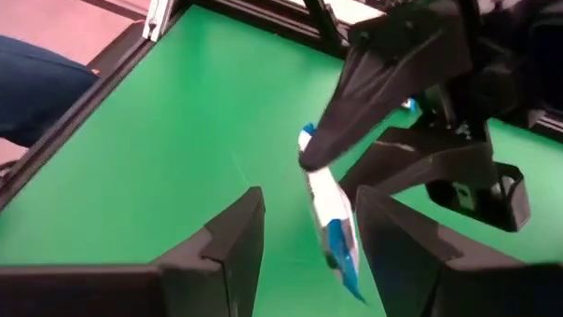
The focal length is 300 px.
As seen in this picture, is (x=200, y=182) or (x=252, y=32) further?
(x=252, y=32)

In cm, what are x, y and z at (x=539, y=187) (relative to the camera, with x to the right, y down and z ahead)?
(35.0, 4.0, 41.2)

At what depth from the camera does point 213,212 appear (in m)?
0.29

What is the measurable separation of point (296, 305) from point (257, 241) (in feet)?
0.65

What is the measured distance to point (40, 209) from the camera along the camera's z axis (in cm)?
25.3

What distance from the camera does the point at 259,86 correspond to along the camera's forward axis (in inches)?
15.67

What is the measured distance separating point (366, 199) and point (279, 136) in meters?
0.27

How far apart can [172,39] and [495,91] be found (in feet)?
1.30

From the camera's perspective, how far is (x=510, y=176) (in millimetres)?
161

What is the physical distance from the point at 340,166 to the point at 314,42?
0.738ft

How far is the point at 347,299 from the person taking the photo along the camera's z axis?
27.1cm

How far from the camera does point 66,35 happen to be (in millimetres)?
1326

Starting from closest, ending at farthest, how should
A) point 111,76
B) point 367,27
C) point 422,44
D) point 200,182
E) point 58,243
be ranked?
point 422,44, point 367,27, point 58,243, point 200,182, point 111,76

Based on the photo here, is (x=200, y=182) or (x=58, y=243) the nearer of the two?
(x=58, y=243)

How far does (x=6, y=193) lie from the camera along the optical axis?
0.832 ft

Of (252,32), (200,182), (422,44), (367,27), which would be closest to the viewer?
(422,44)

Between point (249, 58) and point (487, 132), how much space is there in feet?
1.10

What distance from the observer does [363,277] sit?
28.5 centimetres

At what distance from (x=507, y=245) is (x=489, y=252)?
363mm

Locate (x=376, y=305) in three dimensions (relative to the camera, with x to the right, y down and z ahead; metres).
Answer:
(0.085, 0.132, 0.274)

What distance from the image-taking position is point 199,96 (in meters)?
0.36

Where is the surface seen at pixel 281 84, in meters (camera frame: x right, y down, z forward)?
(0.001, -0.100, 0.410)

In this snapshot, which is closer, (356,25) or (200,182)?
(356,25)
